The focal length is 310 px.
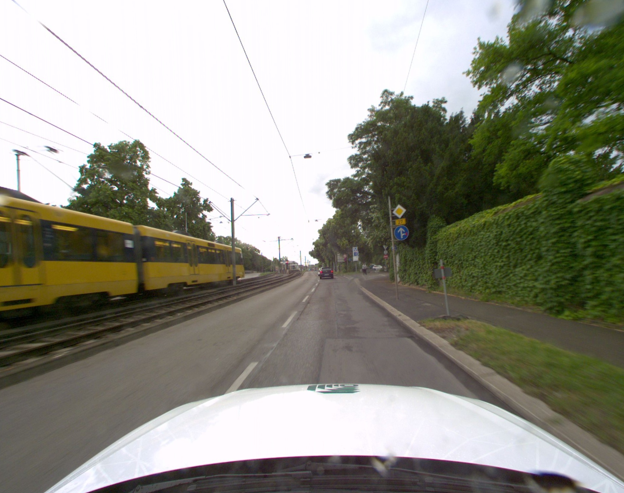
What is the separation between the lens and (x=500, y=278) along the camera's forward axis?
936cm

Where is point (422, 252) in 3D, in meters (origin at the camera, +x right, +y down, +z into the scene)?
(6.09, 0.32, 16.84)

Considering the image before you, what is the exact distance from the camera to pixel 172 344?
6.67 m

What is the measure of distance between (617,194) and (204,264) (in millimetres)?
20890

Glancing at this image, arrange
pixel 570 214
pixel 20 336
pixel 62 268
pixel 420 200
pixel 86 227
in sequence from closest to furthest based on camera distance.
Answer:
pixel 570 214, pixel 20 336, pixel 62 268, pixel 86 227, pixel 420 200

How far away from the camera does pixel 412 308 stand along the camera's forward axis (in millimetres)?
9905

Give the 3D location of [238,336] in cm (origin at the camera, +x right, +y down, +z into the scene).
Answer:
(-169, 209, 731)

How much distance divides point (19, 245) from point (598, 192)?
46.6 ft

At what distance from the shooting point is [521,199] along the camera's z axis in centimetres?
891

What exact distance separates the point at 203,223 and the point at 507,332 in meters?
52.7

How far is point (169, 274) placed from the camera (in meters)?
16.7

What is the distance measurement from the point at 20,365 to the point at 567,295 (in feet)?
34.6

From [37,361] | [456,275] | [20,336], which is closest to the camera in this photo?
[37,361]

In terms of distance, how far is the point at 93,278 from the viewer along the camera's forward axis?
11.4 metres

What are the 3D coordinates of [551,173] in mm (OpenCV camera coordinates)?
(5551, -1650, 7033)

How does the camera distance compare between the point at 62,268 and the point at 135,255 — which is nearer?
the point at 62,268

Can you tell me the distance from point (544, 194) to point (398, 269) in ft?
47.3

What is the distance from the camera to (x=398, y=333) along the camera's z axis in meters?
7.06

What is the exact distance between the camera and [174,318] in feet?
33.7

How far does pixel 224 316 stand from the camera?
1047 centimetres

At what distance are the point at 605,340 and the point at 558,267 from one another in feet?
7.93

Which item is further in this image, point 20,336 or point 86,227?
point 86,227
